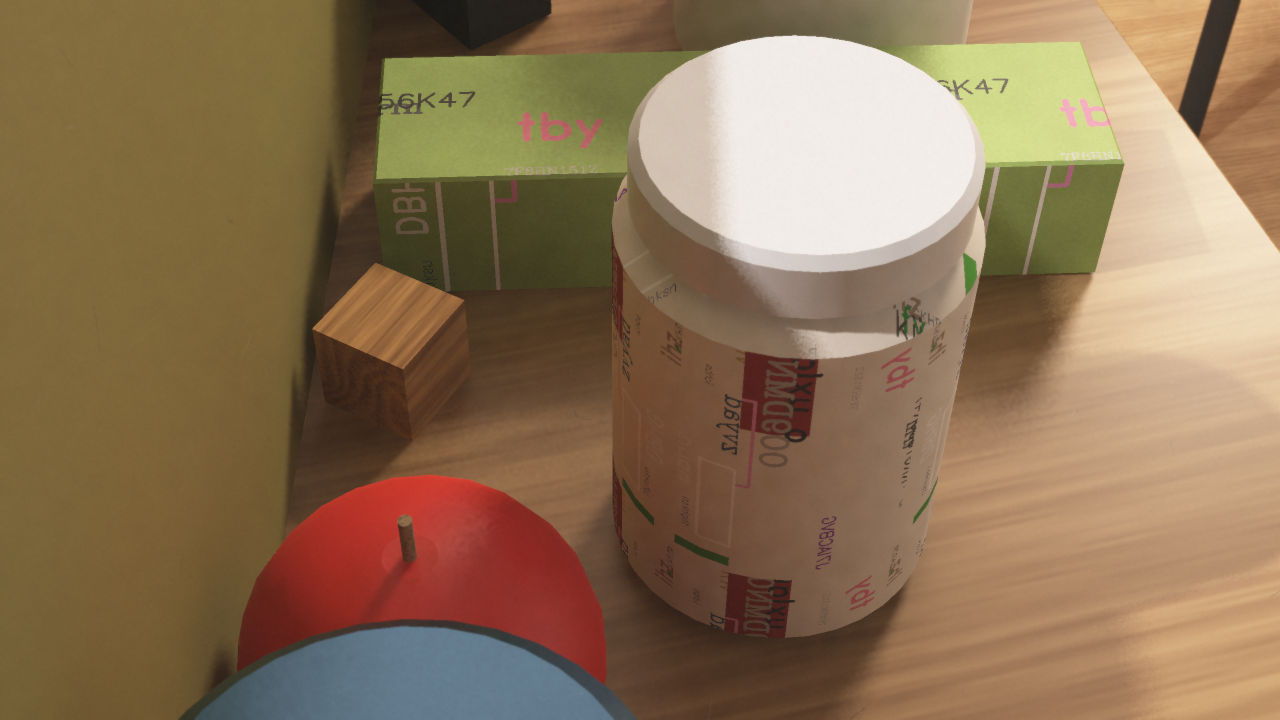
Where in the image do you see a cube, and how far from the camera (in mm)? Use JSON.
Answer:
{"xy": [393, 351], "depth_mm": 394}

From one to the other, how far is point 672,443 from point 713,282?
0.044 meters

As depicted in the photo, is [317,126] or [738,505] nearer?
[738,505]

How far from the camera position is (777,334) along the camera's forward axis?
1.000ft

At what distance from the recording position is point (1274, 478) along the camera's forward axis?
1.324ft

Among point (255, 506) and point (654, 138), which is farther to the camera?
point (255, 506)

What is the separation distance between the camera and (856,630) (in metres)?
0.375

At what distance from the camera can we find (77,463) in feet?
0.799

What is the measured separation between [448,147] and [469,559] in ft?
0.460

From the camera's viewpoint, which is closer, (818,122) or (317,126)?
(818,122)

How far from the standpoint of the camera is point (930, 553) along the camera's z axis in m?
0.389

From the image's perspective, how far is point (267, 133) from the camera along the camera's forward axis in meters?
0.368

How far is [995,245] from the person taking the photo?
1.438 feet

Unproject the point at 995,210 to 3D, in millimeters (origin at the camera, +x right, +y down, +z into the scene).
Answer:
(85, -36, 430)

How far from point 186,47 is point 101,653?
105mm

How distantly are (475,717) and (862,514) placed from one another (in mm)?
126

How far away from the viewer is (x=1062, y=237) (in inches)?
17.23

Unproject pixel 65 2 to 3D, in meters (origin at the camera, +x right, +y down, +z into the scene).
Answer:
(-0.076, -0.047, 0.237)
